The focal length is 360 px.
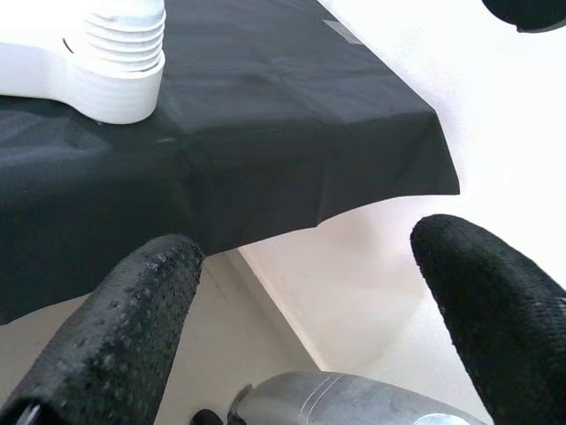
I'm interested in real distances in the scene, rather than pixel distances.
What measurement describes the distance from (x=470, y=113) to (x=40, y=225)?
0.504 meters

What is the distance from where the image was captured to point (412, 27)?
511 millimetres

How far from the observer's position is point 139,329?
64mm

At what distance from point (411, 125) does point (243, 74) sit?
233 millimetres

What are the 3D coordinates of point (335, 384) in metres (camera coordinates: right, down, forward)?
(0.050, 0.168, 0.350)

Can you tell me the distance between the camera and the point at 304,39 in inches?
20.17

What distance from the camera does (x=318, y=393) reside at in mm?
349

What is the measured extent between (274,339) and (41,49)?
0.799 m

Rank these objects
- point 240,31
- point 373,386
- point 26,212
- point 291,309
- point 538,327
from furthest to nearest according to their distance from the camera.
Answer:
point 291,309
point 240,31
point 373,386
point 26,212
point 538,327

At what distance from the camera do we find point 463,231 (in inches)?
3.33

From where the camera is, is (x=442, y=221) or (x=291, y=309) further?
(x=291, y=309)

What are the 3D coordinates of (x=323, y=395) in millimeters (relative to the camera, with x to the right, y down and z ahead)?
(37, 174, 342)

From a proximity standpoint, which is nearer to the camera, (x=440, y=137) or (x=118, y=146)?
(x=118, y=146)

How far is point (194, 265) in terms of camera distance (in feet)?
0.314

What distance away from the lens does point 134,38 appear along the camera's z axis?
0.202 m

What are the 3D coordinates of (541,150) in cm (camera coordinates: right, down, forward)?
(31.8, -7.8, 43.8)

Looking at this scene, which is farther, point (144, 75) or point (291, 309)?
point (291, 309)

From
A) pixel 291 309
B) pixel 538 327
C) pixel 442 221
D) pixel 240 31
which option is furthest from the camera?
pixel 291 309

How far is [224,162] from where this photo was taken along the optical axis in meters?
0.320

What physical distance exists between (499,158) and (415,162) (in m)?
0.106

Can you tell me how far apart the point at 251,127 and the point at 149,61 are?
119mm

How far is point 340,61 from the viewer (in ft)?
1.652

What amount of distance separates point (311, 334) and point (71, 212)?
759mm
